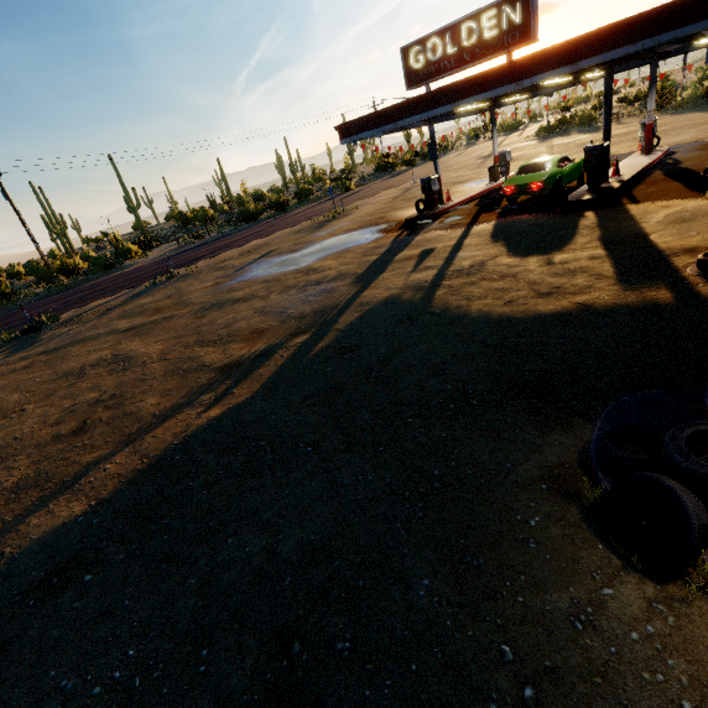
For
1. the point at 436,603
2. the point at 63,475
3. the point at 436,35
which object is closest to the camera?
the point at 436,603

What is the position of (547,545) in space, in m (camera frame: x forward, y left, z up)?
(3.52, -1.73, -1.71)

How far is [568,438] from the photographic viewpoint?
4498mm

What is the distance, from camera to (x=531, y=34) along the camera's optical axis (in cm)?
1343

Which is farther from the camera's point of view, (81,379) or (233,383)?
(81,379)

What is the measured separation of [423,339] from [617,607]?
5336 mm

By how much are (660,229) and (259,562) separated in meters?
11.6

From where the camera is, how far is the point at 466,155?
1801 inches

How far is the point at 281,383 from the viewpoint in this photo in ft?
25.4

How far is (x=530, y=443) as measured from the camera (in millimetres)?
4617

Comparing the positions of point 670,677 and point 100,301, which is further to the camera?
point 100,301

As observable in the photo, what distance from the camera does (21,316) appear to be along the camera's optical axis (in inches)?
829

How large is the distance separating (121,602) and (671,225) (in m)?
13.2

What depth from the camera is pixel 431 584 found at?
11.5ft

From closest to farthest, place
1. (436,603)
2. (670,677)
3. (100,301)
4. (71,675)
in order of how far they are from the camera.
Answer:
1. (670,677)
2. (436,603)
3. (71,675)
4. (100,301)

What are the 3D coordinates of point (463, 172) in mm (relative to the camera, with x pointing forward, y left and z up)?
(32001, -8805, 14552)

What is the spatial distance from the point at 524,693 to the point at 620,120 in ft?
170

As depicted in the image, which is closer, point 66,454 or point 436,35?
point 66,454

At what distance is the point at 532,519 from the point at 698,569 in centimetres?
120

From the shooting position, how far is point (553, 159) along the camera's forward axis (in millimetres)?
16135

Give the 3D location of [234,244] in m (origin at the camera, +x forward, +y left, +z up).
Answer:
(25.77, 7.75, 7.10)

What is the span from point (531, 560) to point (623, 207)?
42.4 ft

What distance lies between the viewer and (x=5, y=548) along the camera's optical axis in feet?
17.7
